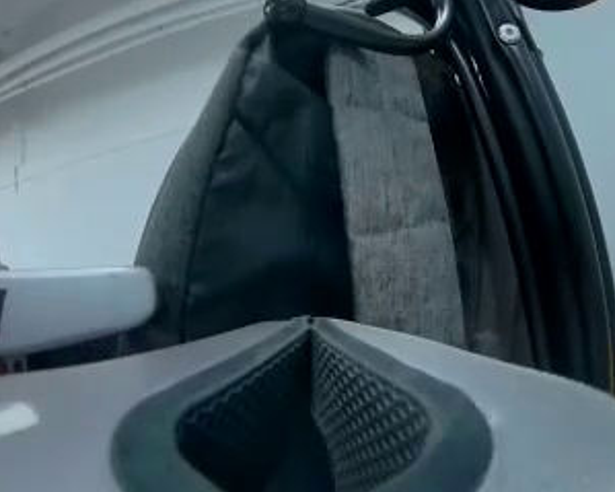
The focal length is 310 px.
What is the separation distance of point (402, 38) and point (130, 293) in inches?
6.63

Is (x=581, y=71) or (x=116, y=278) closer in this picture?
(x=116, y=278)

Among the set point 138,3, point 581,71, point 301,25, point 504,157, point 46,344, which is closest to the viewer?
point 46,344

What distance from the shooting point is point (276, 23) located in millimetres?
120

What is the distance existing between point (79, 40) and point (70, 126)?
2.253ft

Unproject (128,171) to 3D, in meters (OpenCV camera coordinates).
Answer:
(-1.104, -0.414, 1.715)

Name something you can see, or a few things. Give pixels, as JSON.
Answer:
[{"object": "backpack", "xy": [352, 206]}]

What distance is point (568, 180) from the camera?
0.392 feet

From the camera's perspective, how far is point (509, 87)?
0.13 m

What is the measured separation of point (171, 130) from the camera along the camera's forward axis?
5.539ft

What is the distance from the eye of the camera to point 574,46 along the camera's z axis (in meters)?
0.91

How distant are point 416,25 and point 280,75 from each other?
11.5cm

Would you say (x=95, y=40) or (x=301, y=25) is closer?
(x=301, y=25)

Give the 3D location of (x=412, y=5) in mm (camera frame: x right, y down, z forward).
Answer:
(72, -159, 161)

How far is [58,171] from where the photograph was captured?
175.9 cm

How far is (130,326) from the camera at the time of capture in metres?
0.11

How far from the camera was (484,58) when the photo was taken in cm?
13.2

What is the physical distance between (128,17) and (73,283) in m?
1.85
